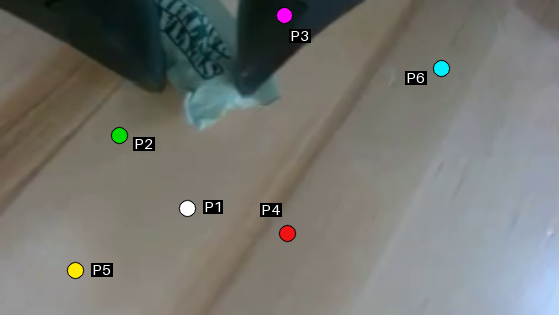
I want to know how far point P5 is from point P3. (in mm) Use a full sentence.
Between point P5 and point P3, the distance is 74 millimeters.
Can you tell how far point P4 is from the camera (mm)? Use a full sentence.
From where the picture was taken, point P4 is about 106 millimeters away.
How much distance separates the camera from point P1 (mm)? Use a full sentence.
Point P1 lies at roughly 99 millimeters from the camera.
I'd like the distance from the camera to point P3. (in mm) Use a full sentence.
The camera sees point P3 at a depth of 63 millimeters.
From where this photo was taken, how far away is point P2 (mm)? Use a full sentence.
The camera depth at point P2 is 97 millimeters.
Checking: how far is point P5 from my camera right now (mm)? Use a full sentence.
Point P5 has a depth from the camera of 87 millimeters.
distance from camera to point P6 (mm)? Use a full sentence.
Point P6 sits 136 millimeters from the camera.
